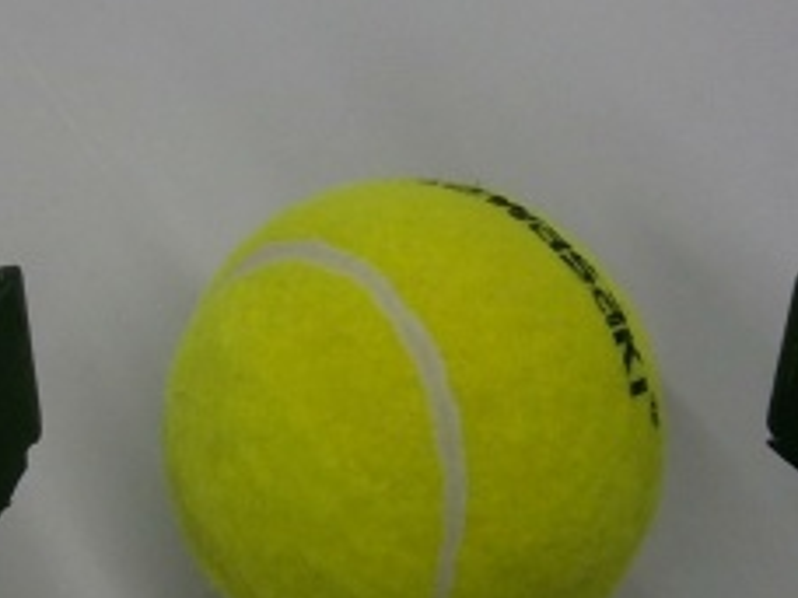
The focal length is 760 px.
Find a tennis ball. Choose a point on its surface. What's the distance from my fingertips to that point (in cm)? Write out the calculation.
Where the fingertips would meet: at (398, 292), depth ≈ 11.2 cm
Tennis ball: at (414, 435), depth ≈ 7.4 cm
Forward = object depth - fingertip depth = 7.4 - 11.2 = -3.8 cm
Right of the fingertips ≈ -0.1 cm
Down from the fingertips ≈ 1.2 cm
Straight-line distance = √(forward² + right² + down²) = √((-3.8)² + (-0.1)² + 1.2²) = 4.0 cm
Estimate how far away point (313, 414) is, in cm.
7.7
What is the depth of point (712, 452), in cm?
13.5
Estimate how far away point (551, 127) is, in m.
0.159
